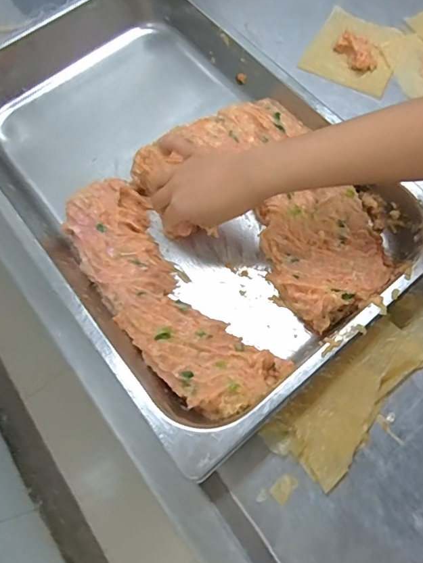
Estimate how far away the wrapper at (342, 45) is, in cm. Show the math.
Opposite edges: (309, 44), (391, 75)
Actual span: about 11.6 cm
Apparent span = sqrt((391 - 309)^2 + (75 - 44)^2) = 88 px
Focal length: about 440 px
Distance = focal length * actual span / apparent span = 440 * 11.6 / 88 = 58.0 cm
